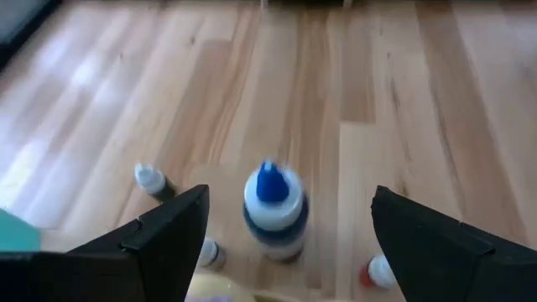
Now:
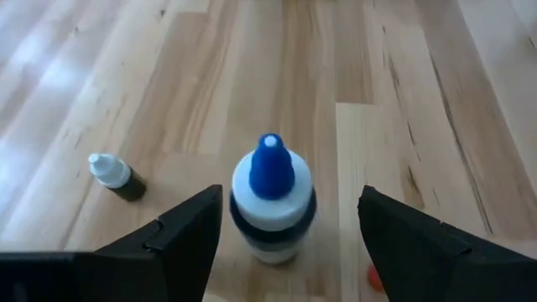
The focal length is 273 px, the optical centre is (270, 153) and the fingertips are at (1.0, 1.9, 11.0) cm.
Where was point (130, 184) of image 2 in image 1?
[164, 189]
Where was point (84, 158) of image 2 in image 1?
[127, 167]
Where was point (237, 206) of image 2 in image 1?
[248, 211]
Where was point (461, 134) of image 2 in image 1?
[454, 152]
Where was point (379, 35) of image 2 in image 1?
[383, 61]
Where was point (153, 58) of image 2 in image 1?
[184, 80]
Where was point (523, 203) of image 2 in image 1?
[504, 213]
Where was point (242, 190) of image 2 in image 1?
[251, 198]
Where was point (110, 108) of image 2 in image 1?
[148, 124]
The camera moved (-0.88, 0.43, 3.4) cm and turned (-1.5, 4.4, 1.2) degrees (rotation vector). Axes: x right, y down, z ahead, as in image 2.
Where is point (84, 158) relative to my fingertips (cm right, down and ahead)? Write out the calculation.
Match in image 1: (127, 167)
Lens distortion: small
Corrected for the turn = (127, 167) rotated by (1.5, -4.4, -1.2) degrees = (100, 164)
Parallax in x = 100 - 84 = 16 px
Pixels from centre = 100 - 270 = -170 px
Depth = (focal length * move right - pixels from centre * move ahead) / parallax = (273 * (-0.88) - (-170) * 3.4) / 16 = (-240.24 - (-578)) / 16 = 337.76 / 16 = 21.1 cm
Right of the camera: about -14.6 cm
Down from the camera: about 0.4 cm
From the fingertips = (right, down, depth) - fingertips = (-14.6, 0.4, 21.1) - (1.0, 1.9, 11.0) = (-15.6, -1.5, 10.1) cm
Would closing now pinch that exact spot? no
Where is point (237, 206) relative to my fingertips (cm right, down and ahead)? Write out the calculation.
Match in image 1: (248, 211)
Lens distortion: small
Corrected for the turn = (248, 211) rotated by (1.5, -4.4, -1.2) degrees = (228, 205)
Parallax in x = 228 - 237 = -9 px, too small to triangulate
Depth: about 9.3 cm
Right of the camera = (x - centre x) * depth / focal length = (237 - 270) * 9.3 / 273 = -1.1 cm
Down from the camera = (y - centre y) * depth / focal length = (206 - 153) * 9.3 / 273 = 1.8 cm
From the fingertips = (right, down, depth) - fingertips = (-1.1, 1.8, 9.3) - (1.0, 1.9, 11.0) = (-2.1, -0.1, -1.7) cm
Would closing now pinch that exact spot? maybe
